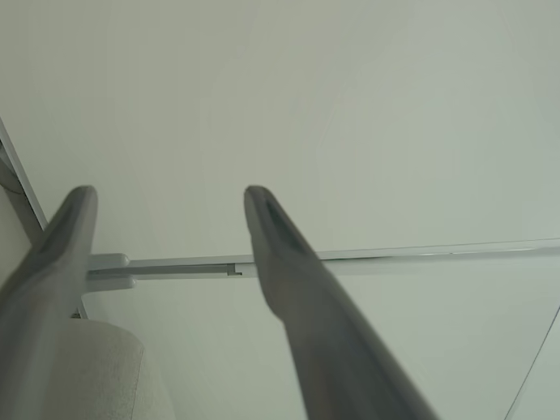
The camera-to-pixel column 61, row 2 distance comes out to 53 cm.
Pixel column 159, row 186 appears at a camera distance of 78 cm.
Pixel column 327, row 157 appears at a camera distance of 78 cm.
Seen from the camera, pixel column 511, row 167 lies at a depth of 84 cm.
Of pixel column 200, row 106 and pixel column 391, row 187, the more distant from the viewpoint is pixel column 391, row 187.
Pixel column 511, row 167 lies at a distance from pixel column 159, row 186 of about 67 cm.
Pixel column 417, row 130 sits 77 cm from the camera.
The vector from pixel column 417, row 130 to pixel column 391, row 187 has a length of 13 cm.
